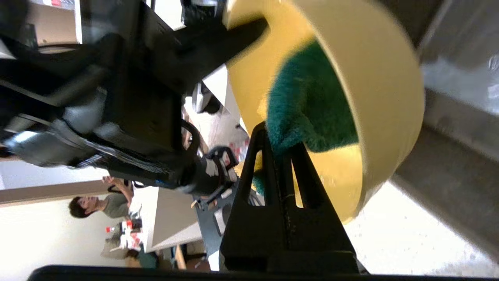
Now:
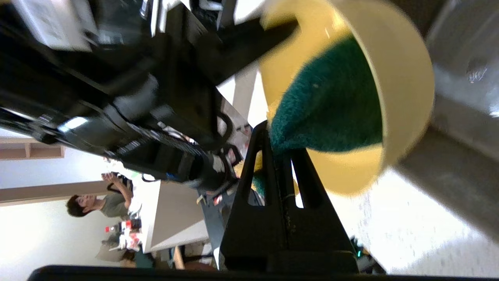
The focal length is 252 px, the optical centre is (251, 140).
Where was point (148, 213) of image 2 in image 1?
[148, 213]
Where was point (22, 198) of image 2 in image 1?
[24, 199]
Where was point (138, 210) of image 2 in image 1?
[138, 210]
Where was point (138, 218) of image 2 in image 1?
[138, 218]
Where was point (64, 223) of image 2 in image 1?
[67, 223]
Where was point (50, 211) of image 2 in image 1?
[53, 212]
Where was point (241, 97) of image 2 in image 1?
[233, 98]
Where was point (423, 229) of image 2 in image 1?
[421, 245]
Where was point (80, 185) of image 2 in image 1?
[82, 185]
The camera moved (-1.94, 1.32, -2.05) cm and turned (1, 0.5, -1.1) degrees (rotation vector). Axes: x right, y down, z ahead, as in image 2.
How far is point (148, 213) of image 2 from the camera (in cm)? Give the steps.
Same point in image 1: (148, 213)
Lens distortion: small
With the camera's turn undone = (148, 213) rotated by (-1, -0.5, 1.1) degrees = (143, 216)
Parallax in x = 143 - 148 = -5 px, too small to triangulate
Estimated depth: about 161.6 cm
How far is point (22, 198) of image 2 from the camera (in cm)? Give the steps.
Same point in image 1: (24, 199)
Lens distortion: small
With the camera's turn undone = (24, 199) rotated by (-1, -0.5, 1.1) degrees = (18, 200)
Parallax in x = 18 - 22 = -4 px, too small to triangulate
Estimated depth: about 293.2 cm
